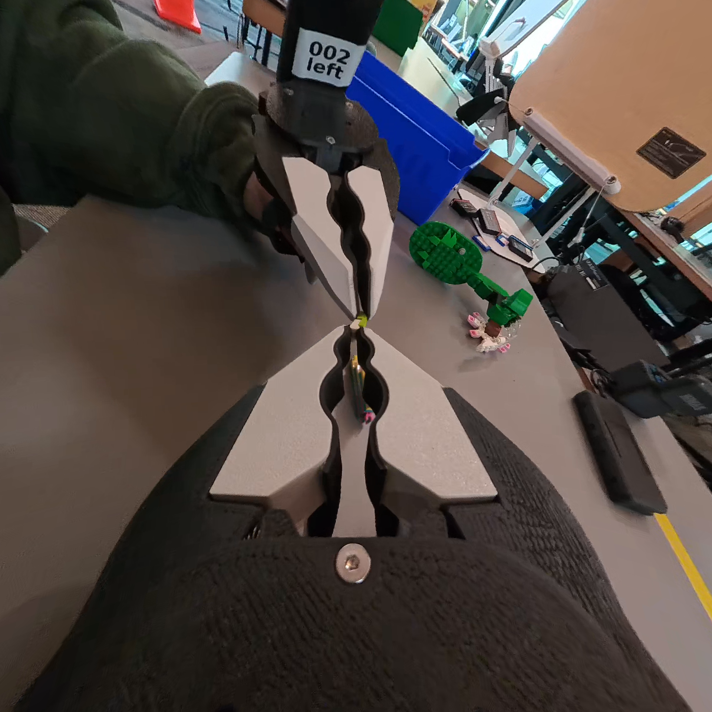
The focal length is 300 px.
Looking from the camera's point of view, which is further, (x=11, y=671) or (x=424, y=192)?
(x=424, y=192)

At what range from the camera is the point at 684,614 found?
26.1 centimetres

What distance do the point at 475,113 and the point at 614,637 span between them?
0.92 metres

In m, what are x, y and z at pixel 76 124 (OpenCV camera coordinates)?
(-0.197, -0.163, 0.211)

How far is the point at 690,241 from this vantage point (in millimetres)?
2627

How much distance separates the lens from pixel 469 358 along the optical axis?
0.33 m

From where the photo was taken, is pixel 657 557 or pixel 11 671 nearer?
pixel 11 671

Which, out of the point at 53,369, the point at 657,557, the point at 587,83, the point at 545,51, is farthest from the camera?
the point at 545,51

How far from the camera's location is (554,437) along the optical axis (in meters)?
0.32

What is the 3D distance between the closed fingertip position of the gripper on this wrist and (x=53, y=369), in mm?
162

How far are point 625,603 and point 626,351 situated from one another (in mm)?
386

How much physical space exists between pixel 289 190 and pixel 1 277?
17.4 cm

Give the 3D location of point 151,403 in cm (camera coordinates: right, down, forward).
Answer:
(-11.7, 2.7, 17.0)

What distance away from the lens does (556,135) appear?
1.625 ft

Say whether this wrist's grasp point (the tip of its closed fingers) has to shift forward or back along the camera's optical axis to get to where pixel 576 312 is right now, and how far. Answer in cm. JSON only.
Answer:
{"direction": "forward", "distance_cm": 40.7}

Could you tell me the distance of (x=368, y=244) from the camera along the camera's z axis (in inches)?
6.58

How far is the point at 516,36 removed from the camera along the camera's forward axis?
73.0 cm

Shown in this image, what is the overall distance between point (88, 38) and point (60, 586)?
32.2 centimetres

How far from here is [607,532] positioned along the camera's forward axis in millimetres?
276

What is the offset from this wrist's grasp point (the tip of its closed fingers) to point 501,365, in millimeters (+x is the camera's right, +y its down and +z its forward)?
(172, 25, 199)

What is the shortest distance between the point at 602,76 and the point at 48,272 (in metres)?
0.76

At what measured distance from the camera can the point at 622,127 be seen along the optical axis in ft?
1.51

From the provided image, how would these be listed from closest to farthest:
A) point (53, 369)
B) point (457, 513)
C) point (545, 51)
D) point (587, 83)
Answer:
point (457, 513) < point (53, 369) < point (587, 83) < point (545, 51)

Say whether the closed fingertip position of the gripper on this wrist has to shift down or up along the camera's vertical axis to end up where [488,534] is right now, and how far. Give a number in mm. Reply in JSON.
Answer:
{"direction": "down", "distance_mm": 48}

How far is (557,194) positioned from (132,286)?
3.011 ft

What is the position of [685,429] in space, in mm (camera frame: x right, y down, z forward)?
(2464, 548, 2234)

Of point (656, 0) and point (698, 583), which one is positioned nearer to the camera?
point (698, 583)
